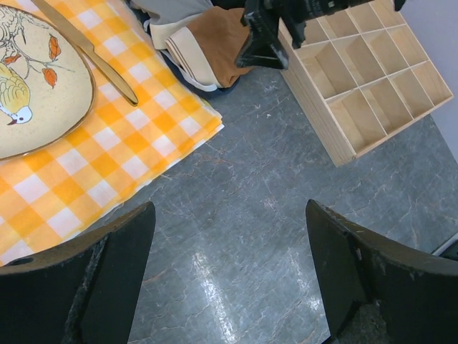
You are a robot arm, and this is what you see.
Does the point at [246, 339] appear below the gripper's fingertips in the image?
Yep
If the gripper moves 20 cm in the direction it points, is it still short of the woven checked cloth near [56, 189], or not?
Nope
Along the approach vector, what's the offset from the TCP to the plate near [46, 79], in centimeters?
22.8 cm
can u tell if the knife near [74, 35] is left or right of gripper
Left
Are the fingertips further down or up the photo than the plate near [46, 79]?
Down
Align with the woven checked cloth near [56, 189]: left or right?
Left
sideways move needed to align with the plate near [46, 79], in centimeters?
22.8 cm left
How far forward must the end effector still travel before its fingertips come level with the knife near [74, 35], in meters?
0.308 m
